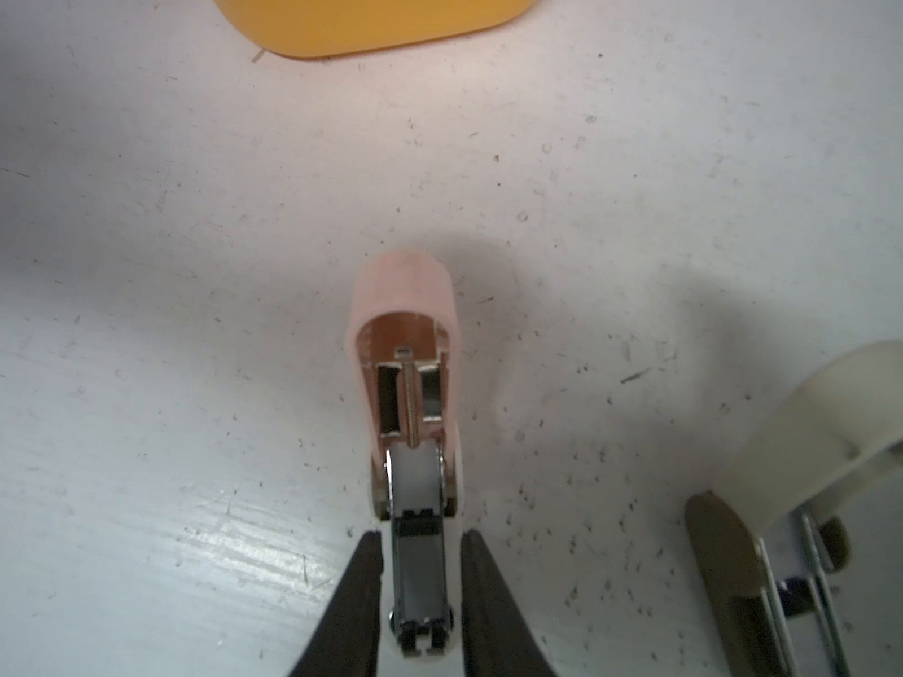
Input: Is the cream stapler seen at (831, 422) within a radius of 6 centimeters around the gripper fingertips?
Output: No.
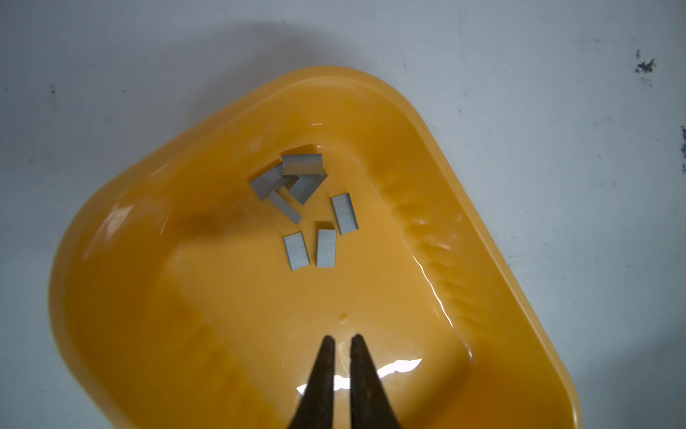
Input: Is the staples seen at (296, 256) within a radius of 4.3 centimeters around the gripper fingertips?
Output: No.
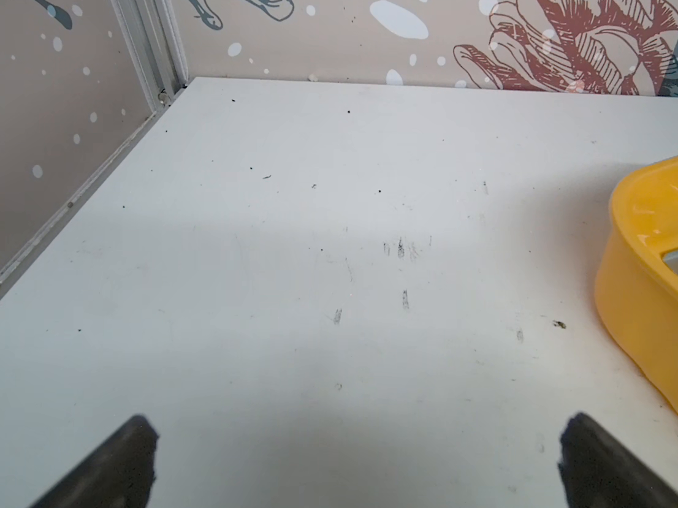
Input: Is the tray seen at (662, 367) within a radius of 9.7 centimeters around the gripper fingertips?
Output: No.
